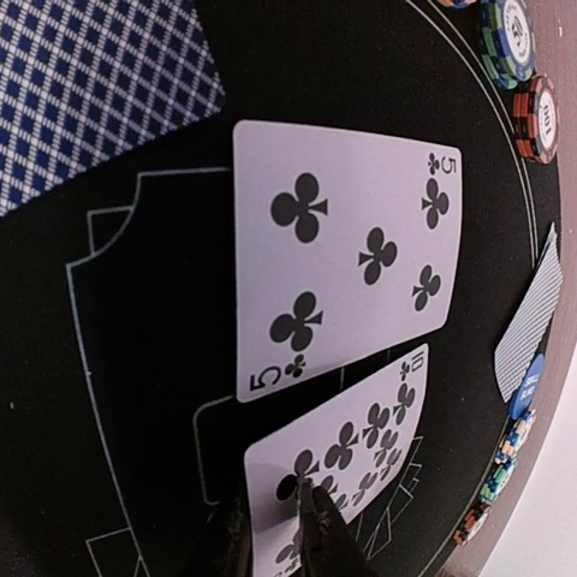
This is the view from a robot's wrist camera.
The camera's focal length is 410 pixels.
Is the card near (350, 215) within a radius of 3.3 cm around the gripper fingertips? nope
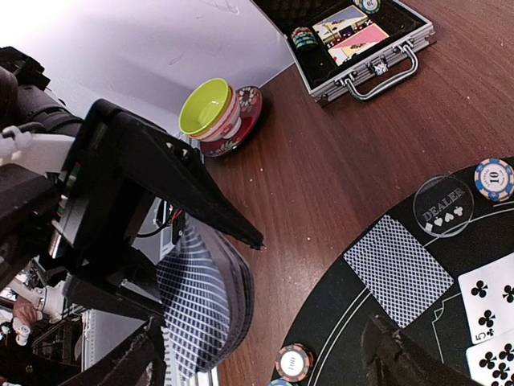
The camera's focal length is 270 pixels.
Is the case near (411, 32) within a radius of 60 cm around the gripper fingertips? yep
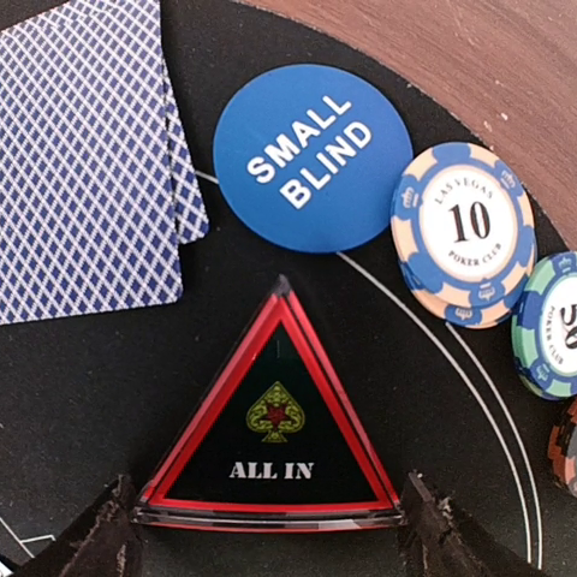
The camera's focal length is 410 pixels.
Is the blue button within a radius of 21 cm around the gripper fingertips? yep
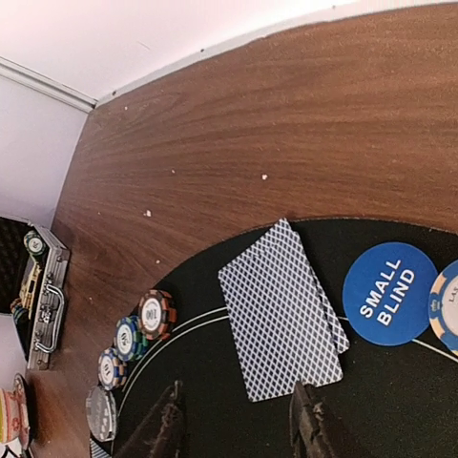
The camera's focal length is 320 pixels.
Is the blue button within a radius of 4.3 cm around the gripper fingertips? nope
